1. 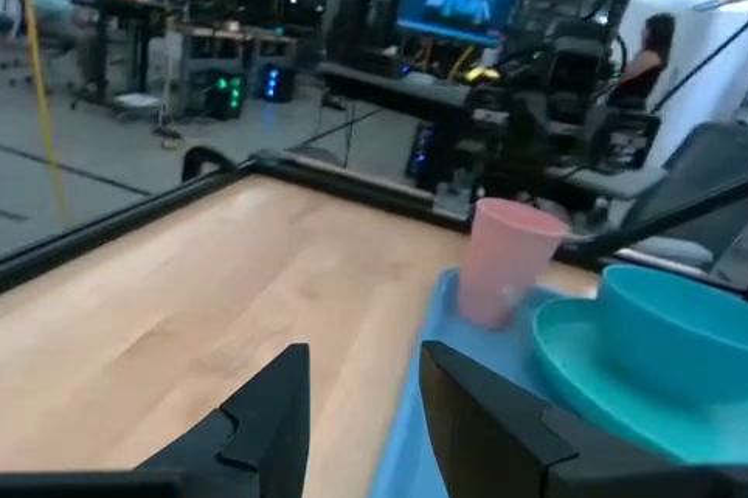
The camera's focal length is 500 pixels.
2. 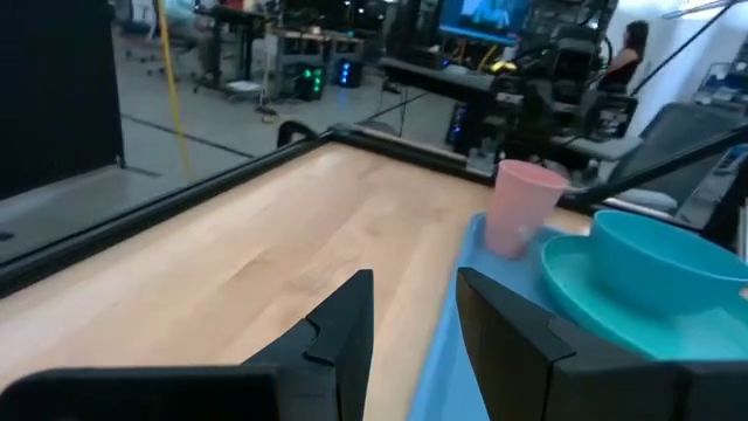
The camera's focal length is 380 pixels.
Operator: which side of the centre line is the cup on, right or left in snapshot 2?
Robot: right
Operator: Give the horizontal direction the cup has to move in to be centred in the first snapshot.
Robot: left
